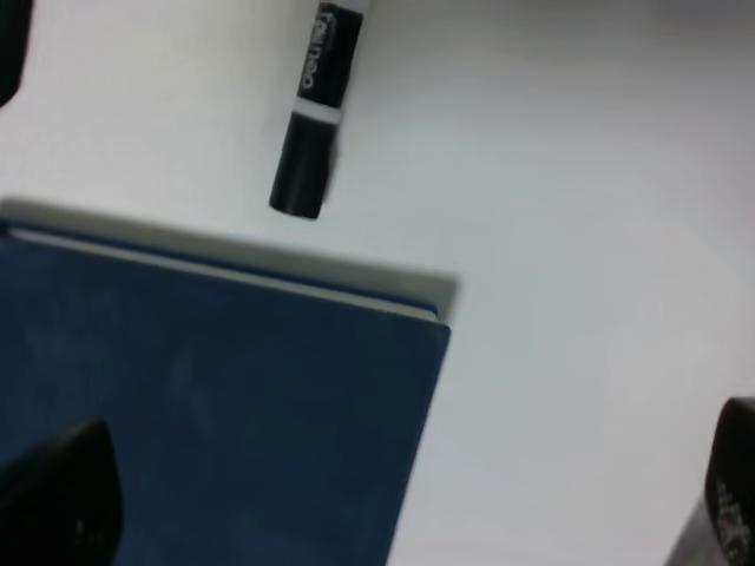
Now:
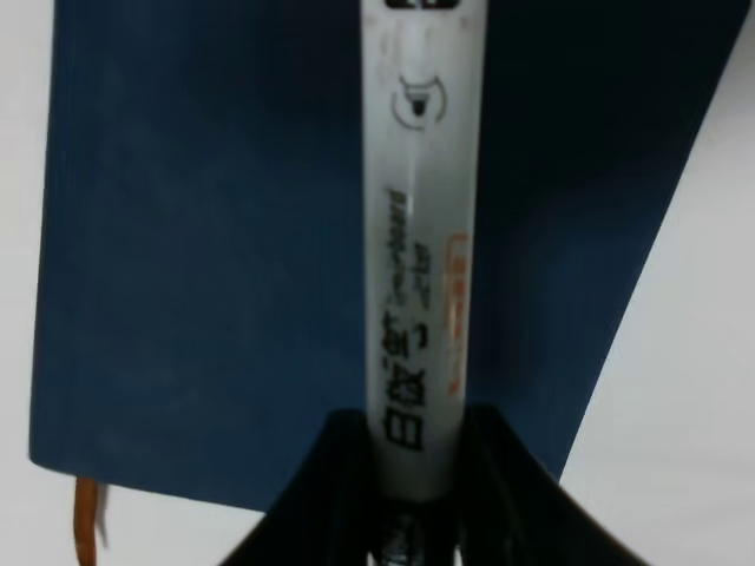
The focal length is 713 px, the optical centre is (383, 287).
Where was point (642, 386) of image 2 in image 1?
out of view
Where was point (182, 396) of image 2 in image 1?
out of view
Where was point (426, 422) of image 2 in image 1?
moved
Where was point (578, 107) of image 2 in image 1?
[318, 498]
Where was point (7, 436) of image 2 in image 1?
out of view
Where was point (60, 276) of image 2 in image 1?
out of view
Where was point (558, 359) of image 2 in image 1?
out of view
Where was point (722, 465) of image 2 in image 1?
out of view
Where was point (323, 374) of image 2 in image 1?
out of view
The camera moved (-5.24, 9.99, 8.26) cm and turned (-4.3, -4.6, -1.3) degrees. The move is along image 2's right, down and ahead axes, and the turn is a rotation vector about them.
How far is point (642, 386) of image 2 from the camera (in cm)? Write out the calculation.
Match in image 1: out of view, so can't triangulate
Estimated depth ≈ 23.0 cm
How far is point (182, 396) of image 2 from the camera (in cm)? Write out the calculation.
Match in image 1: out of view, so can't triangulate
Estimated depth ≈ 20.9 cm
